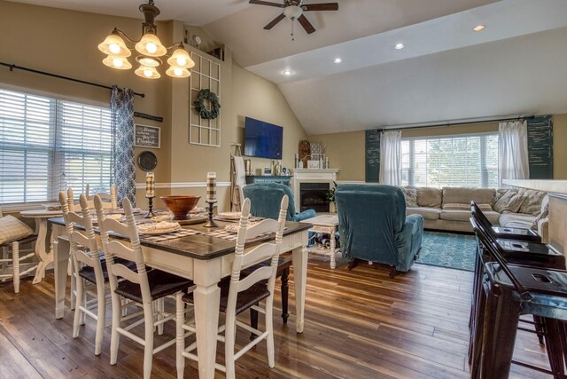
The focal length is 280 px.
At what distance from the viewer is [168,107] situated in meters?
4.50

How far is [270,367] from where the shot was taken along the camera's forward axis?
1.70 metres

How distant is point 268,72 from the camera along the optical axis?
19.9ft

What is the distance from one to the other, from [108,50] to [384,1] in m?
3.48

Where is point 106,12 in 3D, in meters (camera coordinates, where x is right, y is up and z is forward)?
(-2.38, 2.37, 3.82)

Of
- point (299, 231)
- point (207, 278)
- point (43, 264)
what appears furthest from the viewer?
point (43, 264)

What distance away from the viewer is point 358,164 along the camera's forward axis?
7.82m

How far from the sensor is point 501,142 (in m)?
6.12

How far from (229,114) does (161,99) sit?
1.31 m

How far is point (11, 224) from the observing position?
2865mm

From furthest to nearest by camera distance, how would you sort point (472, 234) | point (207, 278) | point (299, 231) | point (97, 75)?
point (472, 234)
point (97, 75)
point (299, 231)
point (207, 278)

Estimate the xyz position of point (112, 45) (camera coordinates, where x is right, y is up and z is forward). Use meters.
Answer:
(-1.32, 1.11, 2.20)

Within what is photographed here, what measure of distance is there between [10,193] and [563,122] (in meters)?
9.10

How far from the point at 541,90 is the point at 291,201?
5.56m

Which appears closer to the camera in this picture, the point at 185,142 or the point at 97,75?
the point at 97,75

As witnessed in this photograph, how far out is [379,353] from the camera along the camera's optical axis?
1842mm

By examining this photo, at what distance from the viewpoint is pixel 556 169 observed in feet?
18.8

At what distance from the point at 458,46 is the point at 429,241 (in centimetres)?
331

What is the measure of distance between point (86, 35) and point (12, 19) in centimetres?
72

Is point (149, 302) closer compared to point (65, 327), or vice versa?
point (149, 302)

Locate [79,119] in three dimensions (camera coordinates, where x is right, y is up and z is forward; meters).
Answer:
(-2.69, 0.92, 3.74)

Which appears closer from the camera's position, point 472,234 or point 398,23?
point 398,23

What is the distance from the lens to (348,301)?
2605mm
